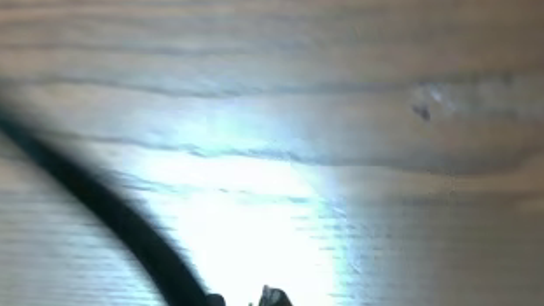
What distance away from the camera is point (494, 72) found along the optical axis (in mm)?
204

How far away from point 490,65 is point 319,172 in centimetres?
7.3

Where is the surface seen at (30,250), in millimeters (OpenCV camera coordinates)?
(-114, 46, 261)

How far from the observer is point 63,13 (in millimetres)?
212

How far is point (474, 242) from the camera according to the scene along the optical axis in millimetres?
232

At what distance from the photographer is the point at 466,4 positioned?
0.20 m

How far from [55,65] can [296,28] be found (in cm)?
9.7

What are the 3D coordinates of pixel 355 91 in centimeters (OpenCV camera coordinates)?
(3.0, -2.3, 21.2)

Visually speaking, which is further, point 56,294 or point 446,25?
point 56,294

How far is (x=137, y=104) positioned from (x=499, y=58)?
0.443ft

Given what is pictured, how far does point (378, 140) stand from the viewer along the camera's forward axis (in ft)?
0.72

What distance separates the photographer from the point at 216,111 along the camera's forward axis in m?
0.22

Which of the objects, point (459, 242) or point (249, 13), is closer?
point (249, 13)

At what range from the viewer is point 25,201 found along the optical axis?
0.820 feet

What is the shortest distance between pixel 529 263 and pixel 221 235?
0.12 metres

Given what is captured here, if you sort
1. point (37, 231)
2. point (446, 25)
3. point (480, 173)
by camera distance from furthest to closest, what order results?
point (37, 231)
point (480, 173)
point (446, 25)

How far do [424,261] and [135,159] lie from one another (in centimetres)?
12.6

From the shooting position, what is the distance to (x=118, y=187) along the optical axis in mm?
241

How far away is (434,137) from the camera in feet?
0.71

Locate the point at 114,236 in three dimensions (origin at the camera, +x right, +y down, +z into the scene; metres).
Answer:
(-0.071, 0.038, 0.252)

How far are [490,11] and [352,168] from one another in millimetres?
75

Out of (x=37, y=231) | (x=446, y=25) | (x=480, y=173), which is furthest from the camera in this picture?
(x=37, y=231)
